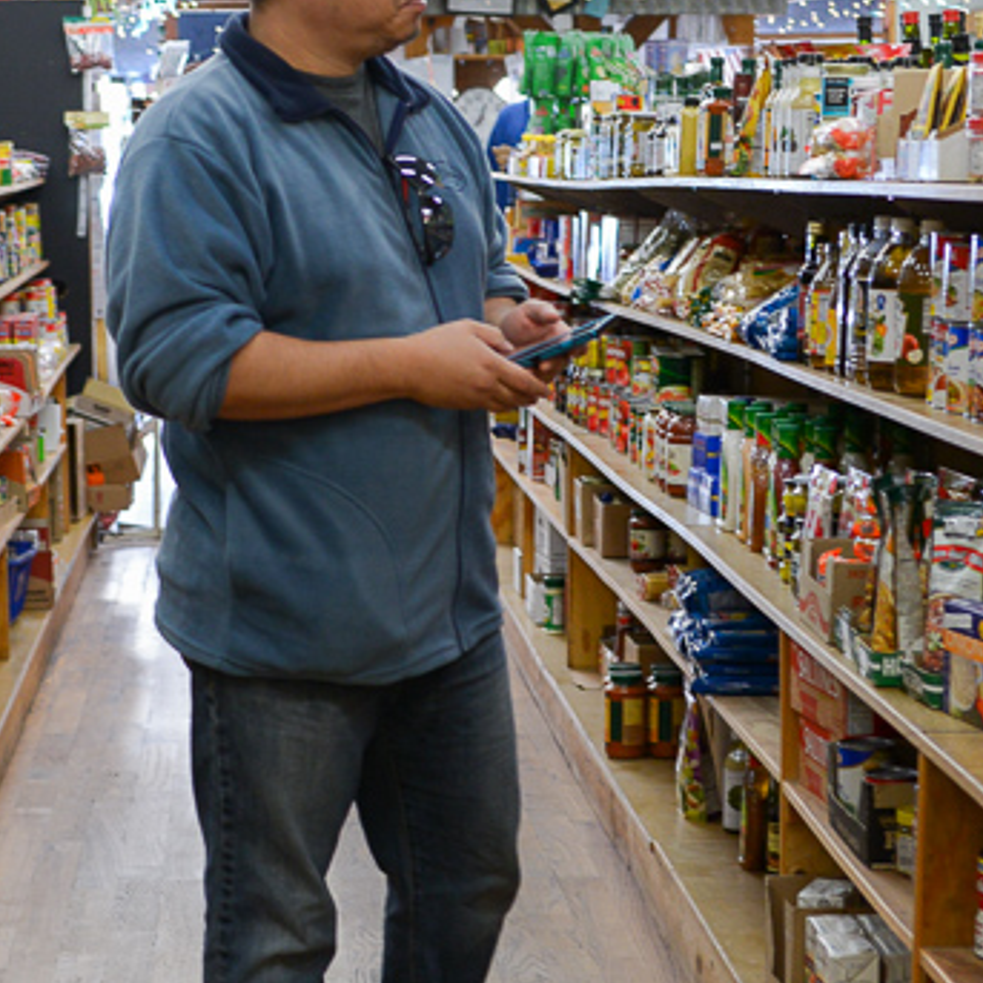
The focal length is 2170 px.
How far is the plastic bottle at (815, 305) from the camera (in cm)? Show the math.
Endpoints: (819, 226), (815, 365)
Actual size ~ 25.4 cm
Size in pixels = sqrt((819 - 815)**2 + (365 - 226)**2) = 139 px
Distance = focal length * actual size / size in pixels = 2170 * 25.4 / 139 = 396.5 cm
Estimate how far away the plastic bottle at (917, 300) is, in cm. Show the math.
Endpoints: (920, 225), (912, 398)
Actual size ~ 26.6 cm
Size in pixels = sqrt((920 - 912)**2 + (398 - 225)**2) = 173 px
Distance = focal length * actual size / size in pixels = 2170 * 26.6 / 173 = 333.7 cm
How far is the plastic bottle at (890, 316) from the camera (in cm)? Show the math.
Endpoints: (895, 219), (874, 390)
Actual size ~ 27.1 cm
Size in pixels = sqrt((895 - 874)**2 + (390 - 219)**2) = 172 px
Distance = focal length * actual size / size in pixels = 2170 * 27.1 / 172 = 341.9 cm
